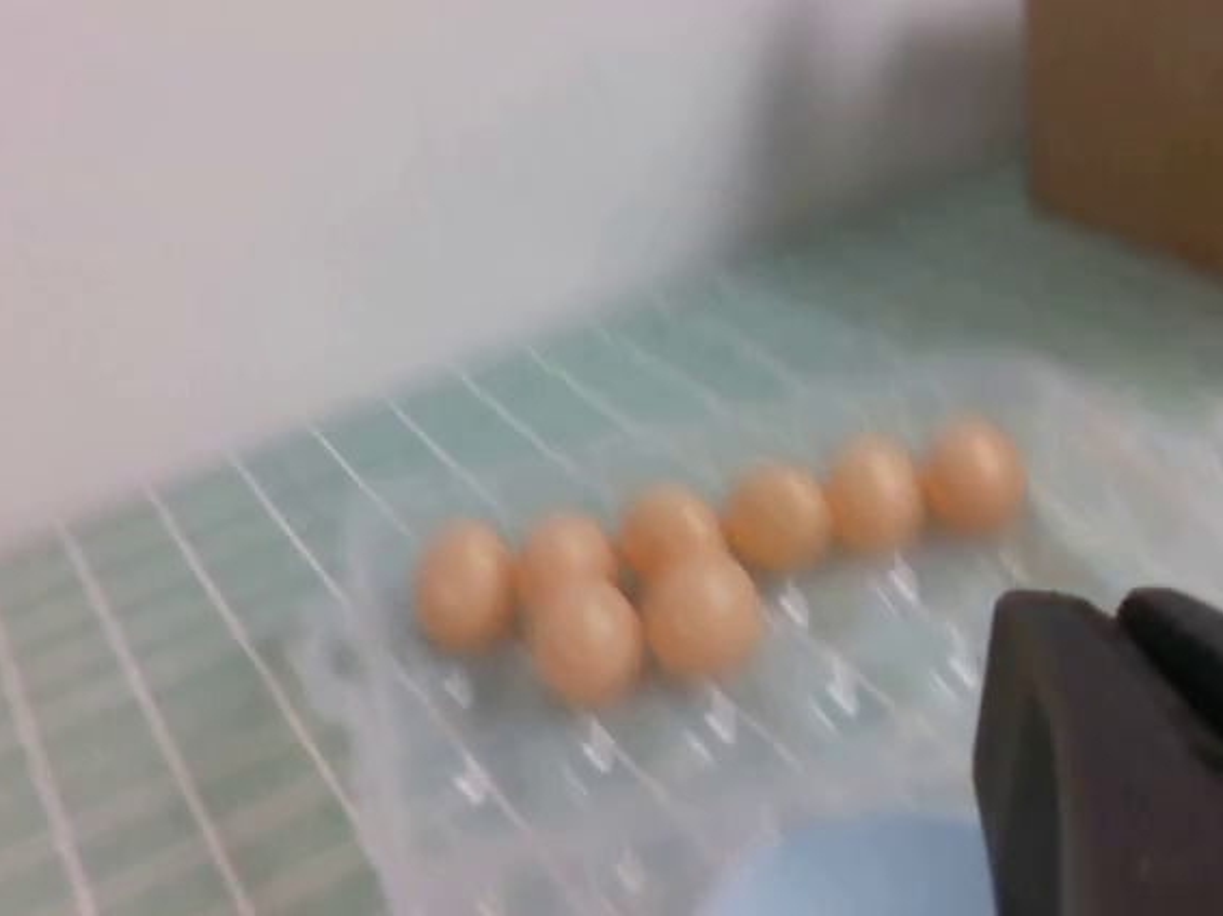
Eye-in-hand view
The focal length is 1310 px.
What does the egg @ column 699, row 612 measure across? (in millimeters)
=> 49 mm
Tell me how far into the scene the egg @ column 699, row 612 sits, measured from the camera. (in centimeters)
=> 50.7 cm
